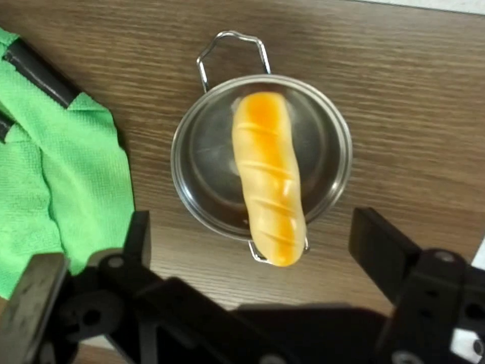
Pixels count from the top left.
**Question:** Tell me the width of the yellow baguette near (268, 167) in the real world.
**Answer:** 3.2 centimetres

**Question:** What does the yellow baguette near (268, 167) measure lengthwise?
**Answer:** 10.0 centimetres

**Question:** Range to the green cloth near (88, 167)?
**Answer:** 25.0 centimetres

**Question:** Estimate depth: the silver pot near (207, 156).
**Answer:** 24.3 centimetres

